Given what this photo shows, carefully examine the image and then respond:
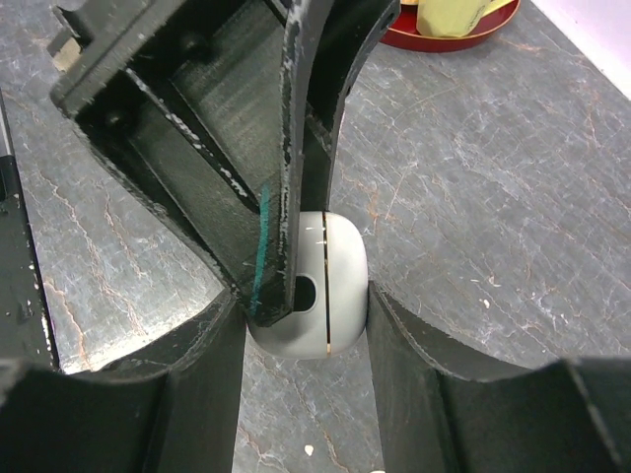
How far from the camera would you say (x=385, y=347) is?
10.6cm

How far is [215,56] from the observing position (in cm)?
10.2

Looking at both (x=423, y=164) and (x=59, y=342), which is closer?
(x=59, y=342)

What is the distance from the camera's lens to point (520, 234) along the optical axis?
39.3cm

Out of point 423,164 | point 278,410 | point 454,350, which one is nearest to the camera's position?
point 454,350

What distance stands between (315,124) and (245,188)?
0.171 ft

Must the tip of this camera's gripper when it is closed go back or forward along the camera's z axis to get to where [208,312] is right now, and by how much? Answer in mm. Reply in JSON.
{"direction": "back", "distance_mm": 40}

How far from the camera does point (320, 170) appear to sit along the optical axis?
0.151 metres

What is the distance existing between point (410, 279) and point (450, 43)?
319 mm

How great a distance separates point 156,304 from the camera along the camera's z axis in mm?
324

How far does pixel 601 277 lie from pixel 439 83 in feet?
0.926

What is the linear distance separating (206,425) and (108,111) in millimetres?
85

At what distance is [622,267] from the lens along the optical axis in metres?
0.390

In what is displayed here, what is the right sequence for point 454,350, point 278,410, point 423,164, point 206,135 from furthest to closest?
point 423,164 → point 278,410 → point 206,135 → point 454,350

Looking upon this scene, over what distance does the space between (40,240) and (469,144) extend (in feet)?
1.456

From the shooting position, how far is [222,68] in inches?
4.03

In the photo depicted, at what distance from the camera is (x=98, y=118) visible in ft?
0.341

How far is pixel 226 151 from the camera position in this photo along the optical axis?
10.7 cm

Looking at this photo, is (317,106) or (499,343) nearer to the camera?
(317,106)

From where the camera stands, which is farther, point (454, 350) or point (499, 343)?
point (499, 343)

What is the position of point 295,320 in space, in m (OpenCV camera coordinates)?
(-0.006, 0.028, 0.131)

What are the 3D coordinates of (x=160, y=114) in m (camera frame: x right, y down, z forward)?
(-0.043, -0.035, 0.108)

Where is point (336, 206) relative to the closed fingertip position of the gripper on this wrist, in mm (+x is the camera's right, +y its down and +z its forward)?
(25, -51, 234)

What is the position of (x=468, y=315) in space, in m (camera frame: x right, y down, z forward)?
(0.141, 0.072, 0.350)

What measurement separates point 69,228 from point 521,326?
420mm

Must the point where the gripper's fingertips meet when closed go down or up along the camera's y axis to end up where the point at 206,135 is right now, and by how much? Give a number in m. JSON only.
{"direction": "up", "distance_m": 0.049}

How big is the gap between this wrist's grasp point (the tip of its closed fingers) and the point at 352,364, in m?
0.194
